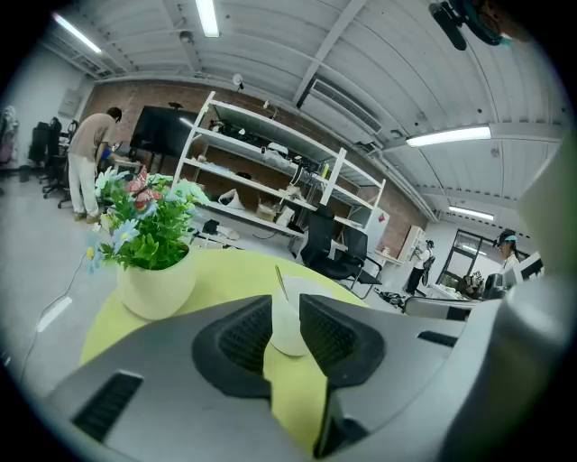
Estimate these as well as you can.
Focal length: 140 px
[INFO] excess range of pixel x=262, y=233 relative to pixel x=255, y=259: 215 cm
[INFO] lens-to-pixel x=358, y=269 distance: 192 cm
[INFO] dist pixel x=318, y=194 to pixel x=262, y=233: 137 cm
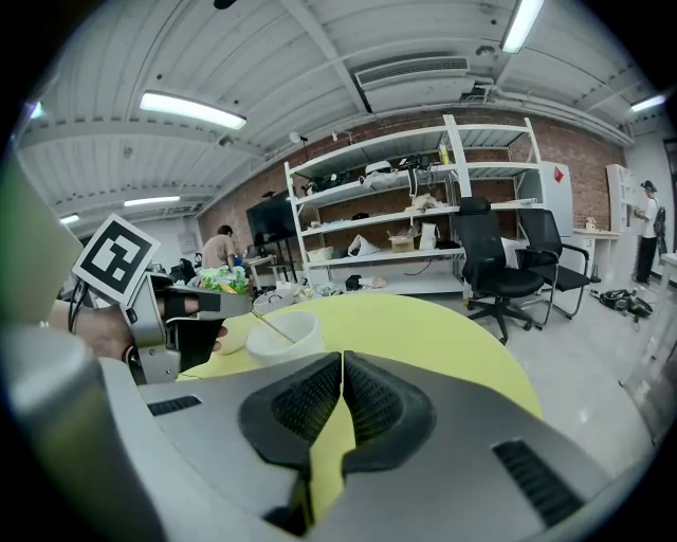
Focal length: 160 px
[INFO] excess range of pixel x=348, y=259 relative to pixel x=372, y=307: 158 cm
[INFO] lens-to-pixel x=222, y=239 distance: 205 cm
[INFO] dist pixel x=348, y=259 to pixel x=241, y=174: 345 cm
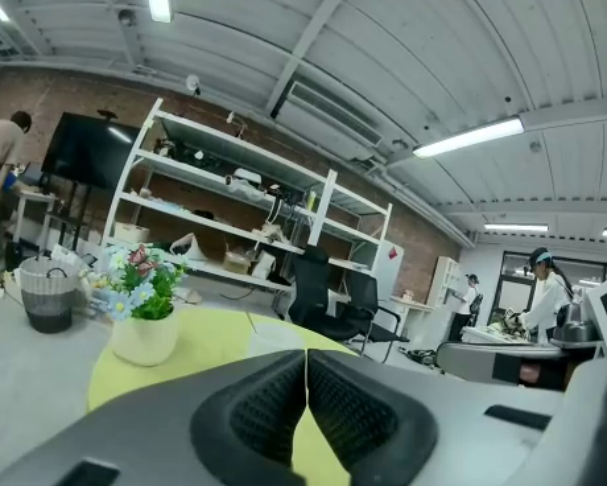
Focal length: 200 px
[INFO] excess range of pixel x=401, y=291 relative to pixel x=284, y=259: 120 cm
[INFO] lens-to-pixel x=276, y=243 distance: 217 cm
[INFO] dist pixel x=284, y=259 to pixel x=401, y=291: 285 cm
